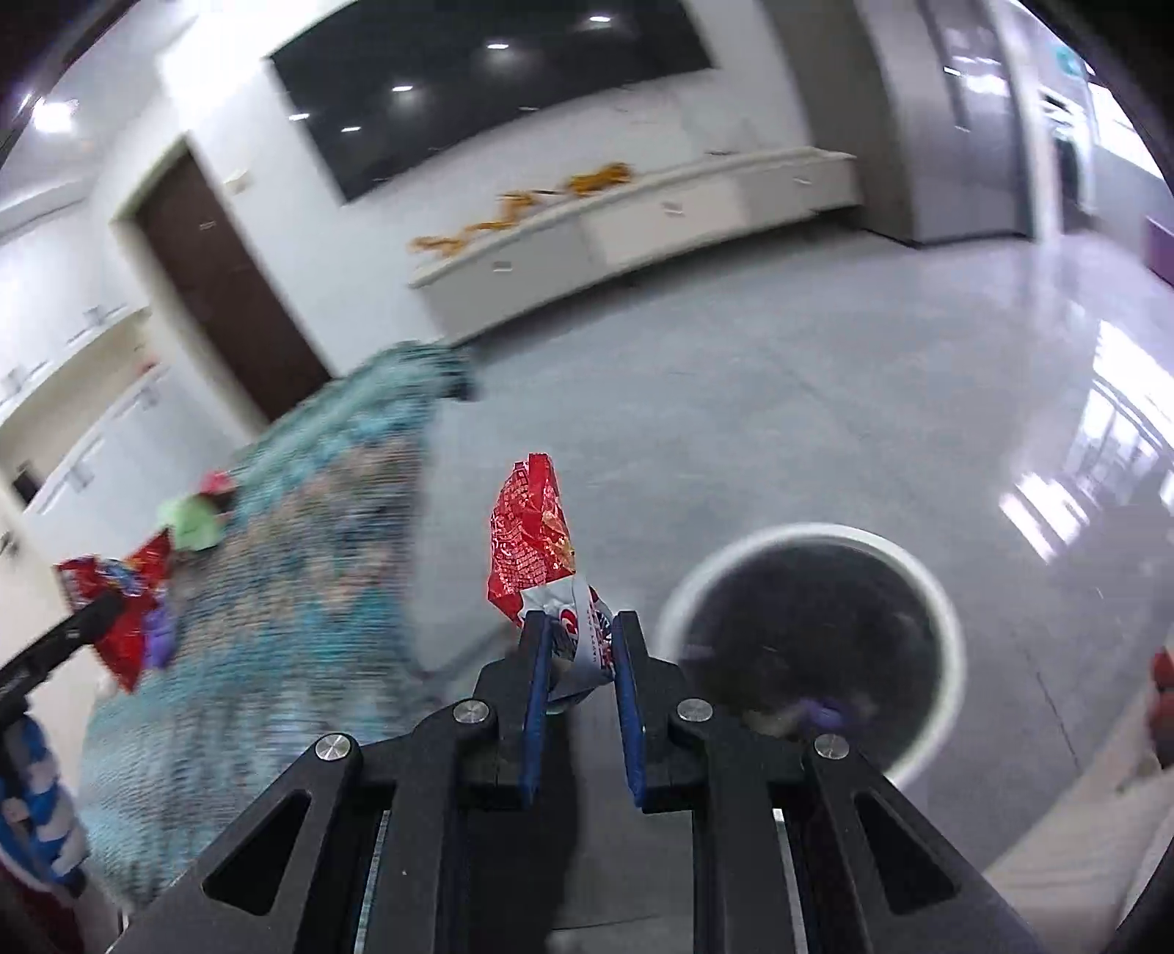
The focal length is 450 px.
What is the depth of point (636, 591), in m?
0.719
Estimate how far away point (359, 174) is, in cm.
117.9
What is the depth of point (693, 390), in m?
1.020
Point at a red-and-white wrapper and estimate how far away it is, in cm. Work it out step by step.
Position in the image: (532, 555)
Edges: (490, 601), (575, 568)
Size in pixels = √((575 − 490)² + (601 − 568)²) = 91 px
True size ≈ 2.9 cm
Depth = focal length × true size ÷ size in pixels = 450 × 2.9 ÷ 91 = 14.3 cm
